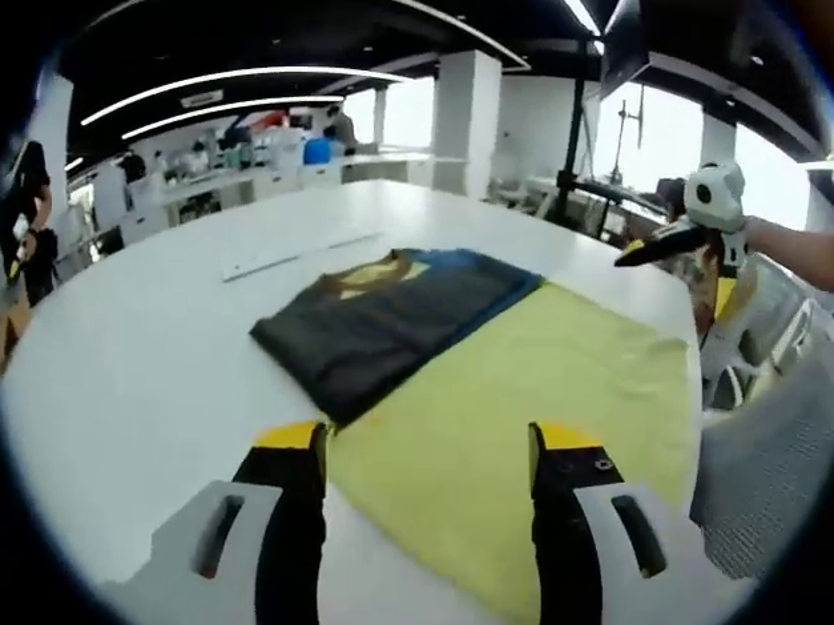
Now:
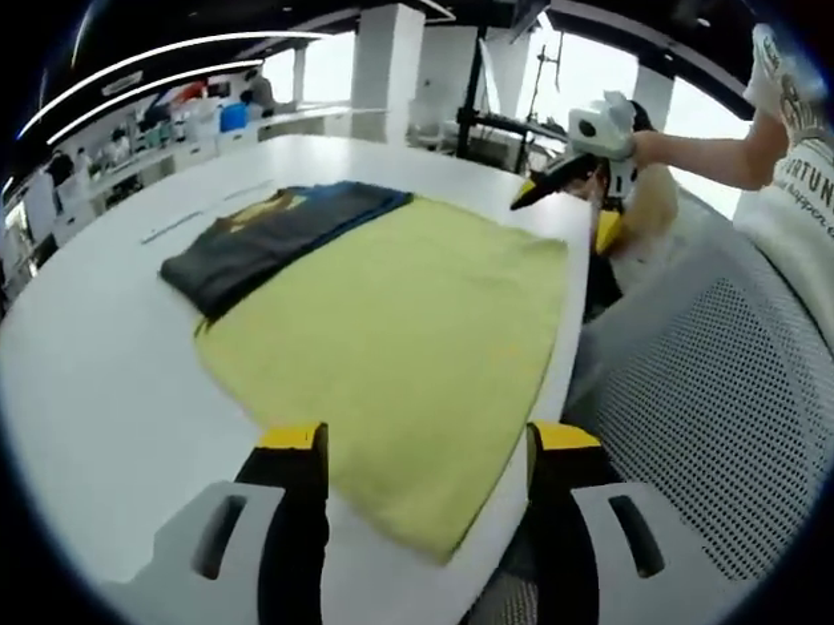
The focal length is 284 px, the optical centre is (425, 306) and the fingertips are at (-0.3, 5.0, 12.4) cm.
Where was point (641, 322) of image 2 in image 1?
[754, 440]
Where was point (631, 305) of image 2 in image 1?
[745, 420]
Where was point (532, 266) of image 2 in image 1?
[661, 372]
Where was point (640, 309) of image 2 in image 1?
[753, 426]
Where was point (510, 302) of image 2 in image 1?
[652, 420]
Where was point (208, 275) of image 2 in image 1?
[327, 360]
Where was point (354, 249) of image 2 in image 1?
[496, 348]
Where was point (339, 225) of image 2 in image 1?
[477, 313]
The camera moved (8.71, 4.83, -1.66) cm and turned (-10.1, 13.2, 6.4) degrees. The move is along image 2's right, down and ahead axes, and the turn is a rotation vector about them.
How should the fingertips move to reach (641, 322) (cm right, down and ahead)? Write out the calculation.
In image 1: (754, 440)
Lens distortion: too large to triangulate
Depth: about 17.5 cm
Right of the camera: about 17.1 cm
Down from the camera: about 1.3 cm
From the fingertips = (right, down, depth) - fingertips = (17.1, 1.3, 17.5) - (-0.3, 5.0, 12.4) = (17.4, -3.7, 5.1) cm
Between the fingers? no
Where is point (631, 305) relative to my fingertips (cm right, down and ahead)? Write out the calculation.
In image 1: (745, 420)
Lens distortion: too large to triangulate
Depth: about 20.1 cm
Right of the camera: about 18.1 cm
Down from the camera: about -0.1 cm
From the fingertips = (right, down, depth) - fingertips = (18.1, -0.1, 20.1) - (-0.3, 5.0, 12.4) = (18.4, -5.1, 7.7) cm
Between the fingers? no
